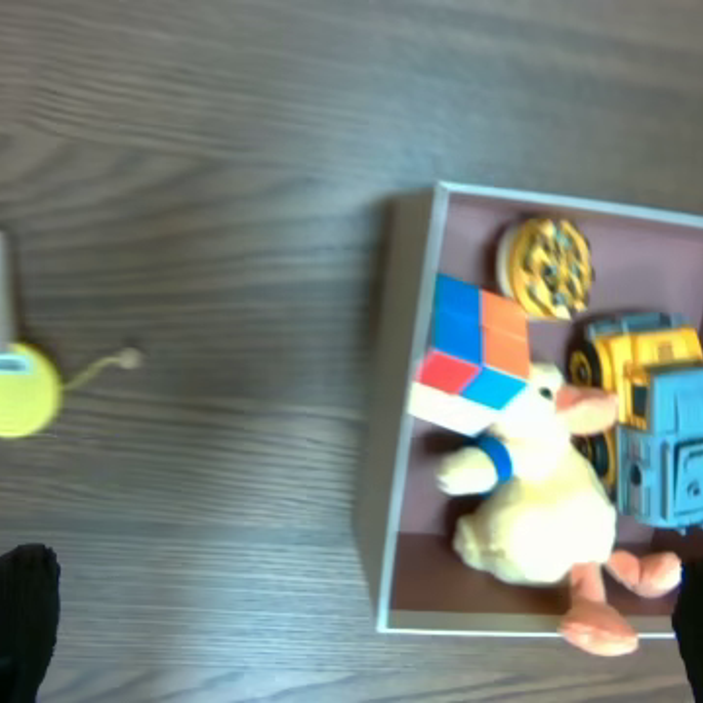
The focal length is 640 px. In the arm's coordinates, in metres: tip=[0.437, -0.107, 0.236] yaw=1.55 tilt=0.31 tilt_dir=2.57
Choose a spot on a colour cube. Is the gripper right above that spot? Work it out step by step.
Colour cube: pixel (475, 364)
Spot straight below the gripper: (289, 329)
Offset right in the image ≈ 0.076 m
Offset up in the image ≈ -0.004 m
Image right, in the arm's axes = (cos(yaw), sin(yaw)) = (cos(1.55), sin(1.55)) = (0.021, 1.000)
Image up, in the arm's axes = (-sin(yaw), cos(yaw)) = (-1.000, 0.021)
Move = offset right × image right + offset up × image up = 0.076 × (0.021, 1.000) + (-0.004) × (-1.000, 0.021) = (0.006, 0.076) m
Target = tip + move = (0.437, -0.107) + (0.006, 0.076) = (0.443, -0.031) m
Length of the move = √(0.006² + 0.076²) = 0.076 m
Lined up (within 0.02 m)? 0.076 ≥ 0.02, so no
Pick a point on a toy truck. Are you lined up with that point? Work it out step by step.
Toy truck: pixel (657, 457)
Spot straight below the gripper: (289, 329)
Offset right in the image ≈ 0.172 m
Offset up in the image ≈ -0.053 m
Image right, in the arm's axes = (cos(yaw), sin(yaw)) = (cos(1.55), sin(1.55)) = (0.021, 1.000)
Image up, in the arm's axes = (-sin(yaw), cos(yaw)) = (-1.000, 0.021)
Move = offset right × image right + offset up × image up = 0.172 × (0.021, 1.000) + (-0.053) × (-1.000, 0.021) = (0.057, 0.171) m
Target = tip + move = (0.437, -0.107) + (0.057, 0.171) = (0.494, 0.064) m
Length of the move = √(0.057² + 0.171²) = 0.180 m
Lined up (within 0.02 m)? 0.180 ≥ 0.02, so no
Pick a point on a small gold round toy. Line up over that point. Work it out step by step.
Small gold round toy: pixel (545, 272)
Spot straight below the gripper: (289, 329)
Offset right in the image ≈ 0.120 m
Offset up in the image ≈ 0.034 m
Image right, in the arm's axes = (cos(yaw), sin(yaw)) = (cos(1.55), sin(1.55)) = (0.021, 1.000)
Image up, in the arm's axes = (-sin(yaw), cos(yaw)) = (-1.000, 0.021)
Move = offset right × image right + offset up × image up = 0.120 × (0.021, 1.000) + 0.034 × (-1.000, 0.021) = (-0.031, 0.121) m
Target = tip + move = (0.437, -0.107) + (-0.031, 0.121) = (0.406, 0.014) m
Length of the move = √((-0.031)² + 0.121²) = 0.125 m
Lined up before the move (within 0.02 m)? 0.125 ≥ 0.02, so no
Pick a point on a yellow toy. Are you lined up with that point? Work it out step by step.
Yellow toy: pixel (536, 537)
Spot straight below the gripper: (289, 329)
Offset right in the image ≈ 0.112 m
Offset up in the image ≈ -0.091 m
Image right, in the arm's axes = (cos(yaw), sin(yaw)) = (cos(1.55), sin(1.55)) = (0.021, 1.000)
Image up, in the arm's axes = (-sin(yaw), cos(yaw)) = (-1.000, 0.021)
Move = offset right × image right + offset up × image up = 0.112 × (0.021, 1.000) + (-0.091) × (-1.000, 0.021) = (0.093, 0.110) m
Target = tip + move = (0.437, -0.107) + (0.093, 0.110) = (0.530, 0.003) m
Length of the move = √(0.093² + 0.110²) = 0.144 m
Lined up (within 0.02 m)? 0.144 ≥ 0.02, so no
